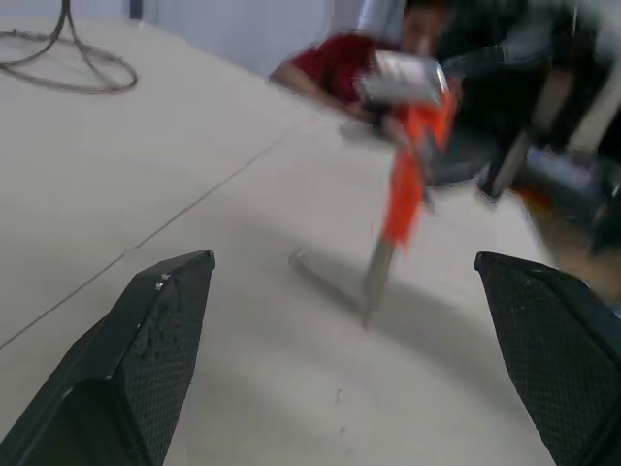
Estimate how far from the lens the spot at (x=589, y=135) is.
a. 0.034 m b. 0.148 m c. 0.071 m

b

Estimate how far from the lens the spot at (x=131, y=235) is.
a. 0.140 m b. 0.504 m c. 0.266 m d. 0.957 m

c

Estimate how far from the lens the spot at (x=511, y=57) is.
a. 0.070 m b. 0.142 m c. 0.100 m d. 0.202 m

b

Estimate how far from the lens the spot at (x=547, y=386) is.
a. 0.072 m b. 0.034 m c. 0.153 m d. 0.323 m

a

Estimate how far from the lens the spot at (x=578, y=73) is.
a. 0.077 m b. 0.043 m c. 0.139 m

c

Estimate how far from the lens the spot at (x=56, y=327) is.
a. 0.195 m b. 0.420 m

a

